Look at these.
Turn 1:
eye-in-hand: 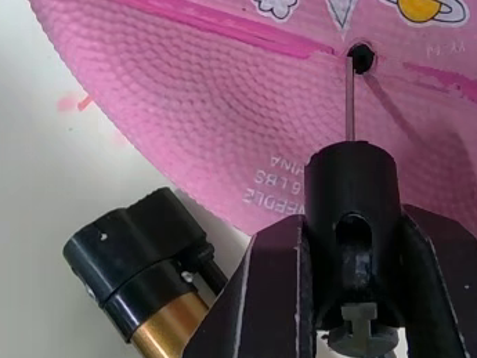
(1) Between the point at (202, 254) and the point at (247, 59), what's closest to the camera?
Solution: The point at (247, 59).
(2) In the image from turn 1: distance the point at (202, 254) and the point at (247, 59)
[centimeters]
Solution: Best guess: 10.3 cm.
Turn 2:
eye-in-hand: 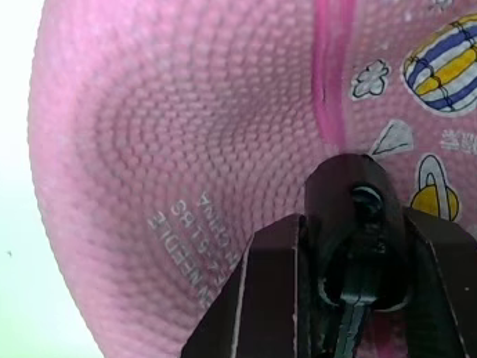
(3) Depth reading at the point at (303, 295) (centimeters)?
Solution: About 7.3 cm.
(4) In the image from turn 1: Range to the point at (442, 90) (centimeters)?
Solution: 11.5 cm from the camera.
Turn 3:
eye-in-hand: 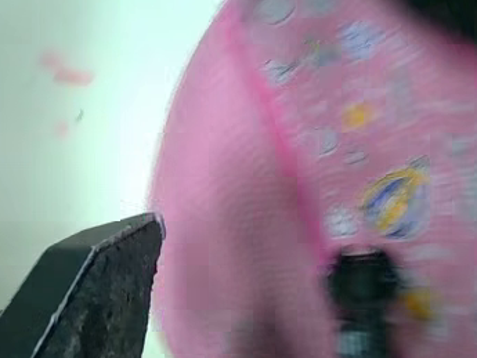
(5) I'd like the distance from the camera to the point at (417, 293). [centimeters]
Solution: Approximately 11.7 cm.
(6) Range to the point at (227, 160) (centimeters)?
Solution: The point at (227, 160) sits about 13.7 cm away.
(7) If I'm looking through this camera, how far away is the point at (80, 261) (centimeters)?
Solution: It's about 7.2 cm away.
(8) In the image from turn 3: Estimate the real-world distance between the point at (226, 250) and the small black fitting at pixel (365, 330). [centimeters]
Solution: Best guess: 4.1 cm.
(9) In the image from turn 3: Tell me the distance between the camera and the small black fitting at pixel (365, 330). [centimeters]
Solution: Close to 10.8 cm.
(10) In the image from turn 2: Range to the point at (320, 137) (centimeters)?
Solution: About 9.5 cm.
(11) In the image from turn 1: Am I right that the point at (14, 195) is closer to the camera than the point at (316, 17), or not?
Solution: no
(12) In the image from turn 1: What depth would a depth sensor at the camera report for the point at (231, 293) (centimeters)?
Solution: I'd estimate 7.3 cm.
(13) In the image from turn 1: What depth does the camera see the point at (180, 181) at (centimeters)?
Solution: Approximately 13.5 cm.
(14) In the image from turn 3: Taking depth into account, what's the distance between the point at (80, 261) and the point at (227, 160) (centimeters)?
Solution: They're about 6.9 cm apart.
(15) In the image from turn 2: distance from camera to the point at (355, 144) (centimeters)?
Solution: I'd estimate 9.6 cm.
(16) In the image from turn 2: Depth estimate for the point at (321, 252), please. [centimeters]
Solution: That's 8.0 cm.
